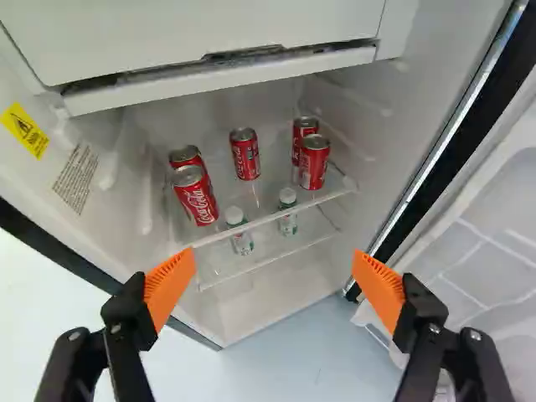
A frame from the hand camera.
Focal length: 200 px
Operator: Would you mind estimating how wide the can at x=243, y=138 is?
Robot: 54 mm
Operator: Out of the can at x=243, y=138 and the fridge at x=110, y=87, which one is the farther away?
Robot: the can
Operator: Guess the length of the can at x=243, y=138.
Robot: 110 mm
